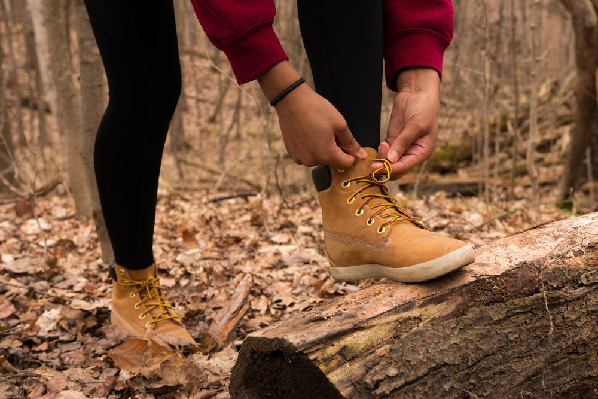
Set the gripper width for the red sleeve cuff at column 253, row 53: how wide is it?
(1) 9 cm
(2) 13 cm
(1) 9 cm
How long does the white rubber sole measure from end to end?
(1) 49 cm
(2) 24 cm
(2) 24 cm
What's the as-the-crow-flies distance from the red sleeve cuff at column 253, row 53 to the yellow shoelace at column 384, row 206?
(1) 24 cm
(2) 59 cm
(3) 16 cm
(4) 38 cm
(4) 38 cm
